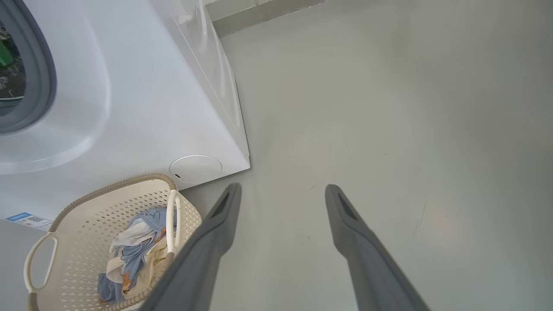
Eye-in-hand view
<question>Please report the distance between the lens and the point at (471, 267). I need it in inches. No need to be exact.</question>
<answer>The depth is 12 inches.</answer>
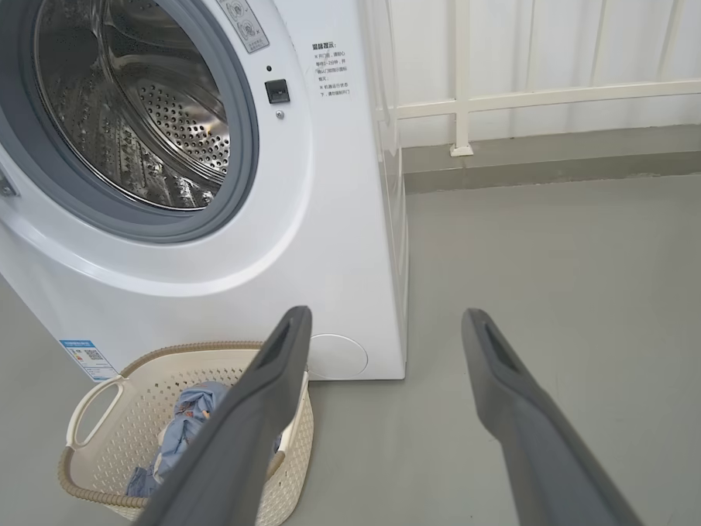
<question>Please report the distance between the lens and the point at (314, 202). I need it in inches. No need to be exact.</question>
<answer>The depth is 17 inches.</answer>
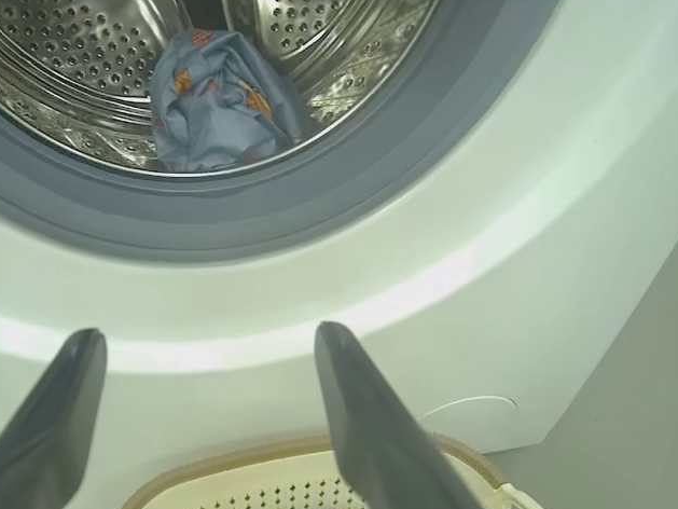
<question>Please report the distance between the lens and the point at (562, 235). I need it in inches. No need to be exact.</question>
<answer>The depth is 13 inches.</answer>
